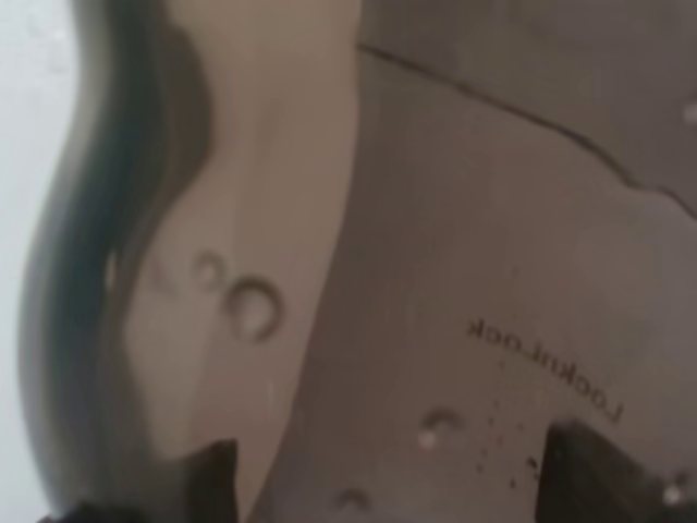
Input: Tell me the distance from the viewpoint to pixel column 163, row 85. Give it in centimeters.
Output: Its depth is about 25.2 cm.
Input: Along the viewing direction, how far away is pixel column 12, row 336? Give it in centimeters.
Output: It's roughly 25.0 cm from the lens.
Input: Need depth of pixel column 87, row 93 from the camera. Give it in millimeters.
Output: Approximately 241 mm.
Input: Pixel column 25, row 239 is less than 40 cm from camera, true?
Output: Yes.
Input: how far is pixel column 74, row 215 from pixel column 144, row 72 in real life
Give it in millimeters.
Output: It's about 59 mm.
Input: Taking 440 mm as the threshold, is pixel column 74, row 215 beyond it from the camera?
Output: No.
